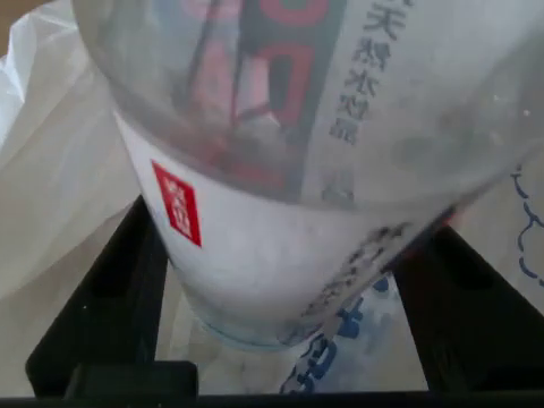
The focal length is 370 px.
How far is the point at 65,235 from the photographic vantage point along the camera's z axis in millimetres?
182

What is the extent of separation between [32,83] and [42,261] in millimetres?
88

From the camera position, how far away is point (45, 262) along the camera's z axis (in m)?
0.177

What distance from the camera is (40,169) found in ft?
0.583

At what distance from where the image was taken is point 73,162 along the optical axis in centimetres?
18.5

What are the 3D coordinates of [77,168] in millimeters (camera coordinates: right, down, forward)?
(-103, -19, 186)

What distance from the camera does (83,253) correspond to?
0.594 ft

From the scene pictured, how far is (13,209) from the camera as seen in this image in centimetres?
17.1

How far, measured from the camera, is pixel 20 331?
0.531ft

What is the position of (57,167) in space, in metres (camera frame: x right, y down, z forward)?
(-0.112, -0.019, 0.181)

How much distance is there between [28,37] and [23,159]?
0.058 m

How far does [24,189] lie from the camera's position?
6.86 inches

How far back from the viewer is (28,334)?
0.161 metres

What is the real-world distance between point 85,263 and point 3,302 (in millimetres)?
42

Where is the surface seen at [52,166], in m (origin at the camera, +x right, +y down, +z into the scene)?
(-0.113, -0.020, 0.180)
